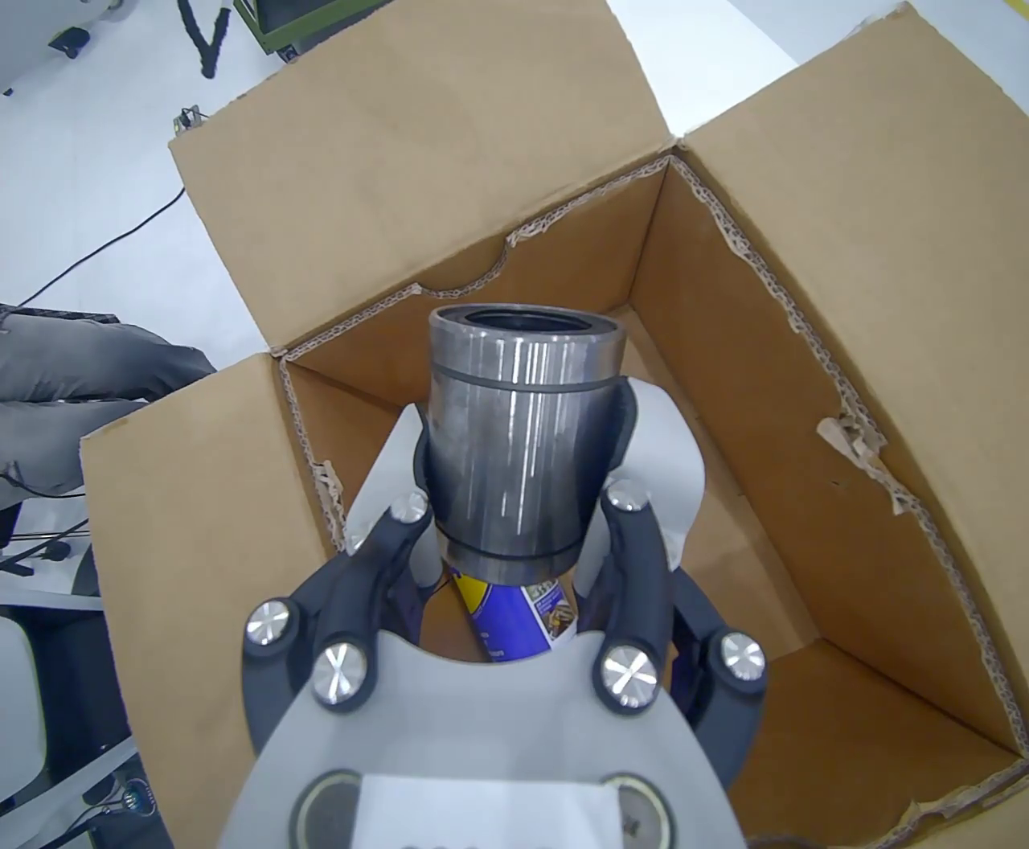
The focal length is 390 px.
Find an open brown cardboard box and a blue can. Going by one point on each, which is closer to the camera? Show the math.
Open brown cardboard box: pixel (386, 137), depth ≈ 19.5 cm
Blue can: pixel (506, 610), depth ≈ 23.6 cm
Compare the depths: 19.5 < 23.6
Closer: open brown cardboard box
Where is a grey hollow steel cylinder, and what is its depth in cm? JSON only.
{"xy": [519, 419], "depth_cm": 8.4}
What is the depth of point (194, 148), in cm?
19.7
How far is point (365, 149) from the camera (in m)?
0.195
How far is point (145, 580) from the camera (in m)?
0.175
